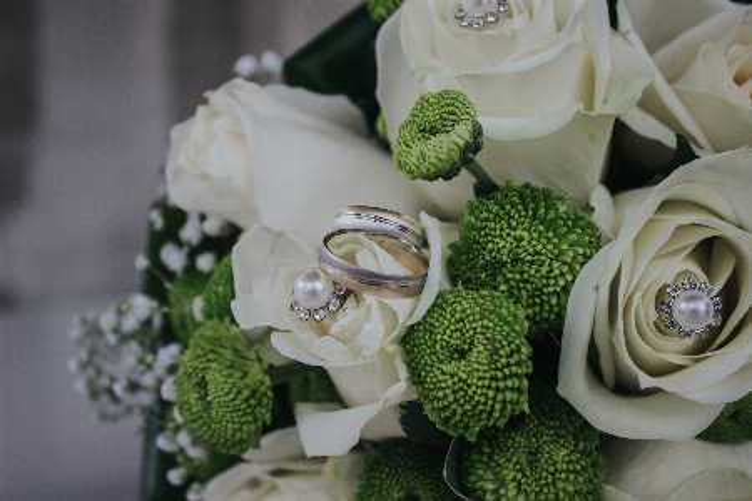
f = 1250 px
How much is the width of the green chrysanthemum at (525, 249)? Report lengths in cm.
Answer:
Close to 2.4 centimeters.
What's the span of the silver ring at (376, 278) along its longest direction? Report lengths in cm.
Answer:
Approximately 1.9 centimeters.
